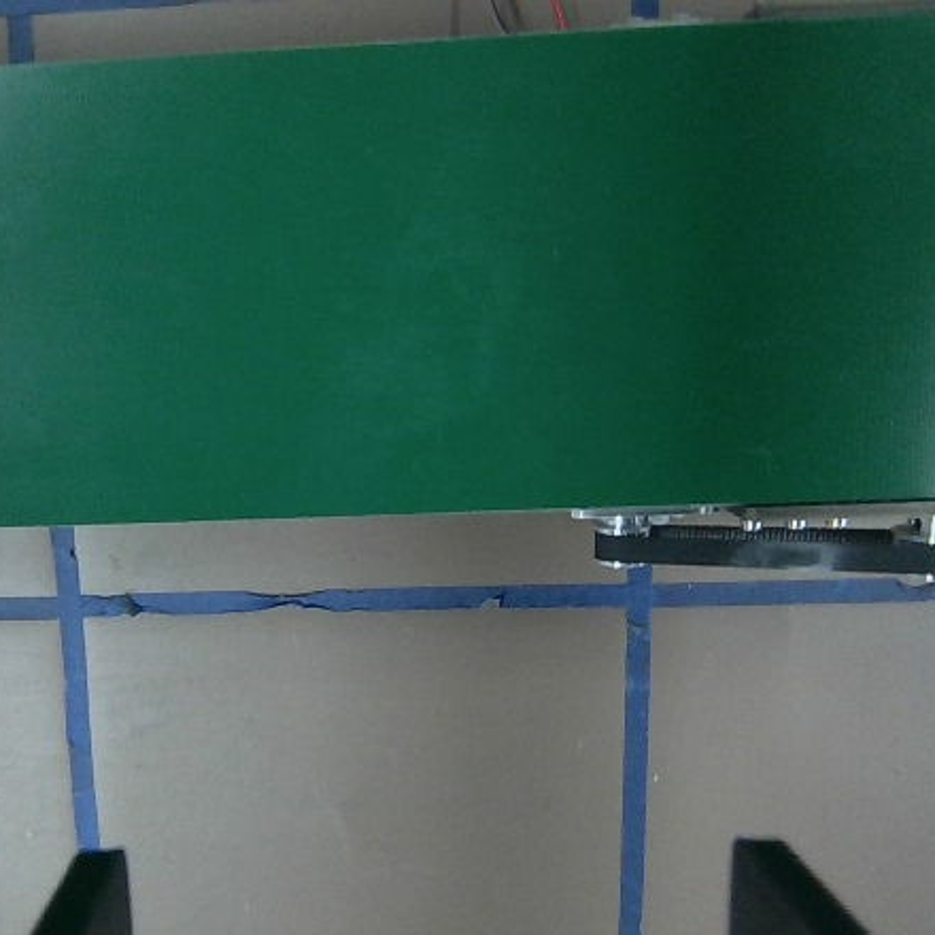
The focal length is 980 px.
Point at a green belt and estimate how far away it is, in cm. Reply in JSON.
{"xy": [304, 277], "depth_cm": 32.5}
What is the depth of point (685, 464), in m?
0.327
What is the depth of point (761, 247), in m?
0.315
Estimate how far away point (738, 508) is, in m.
0.333
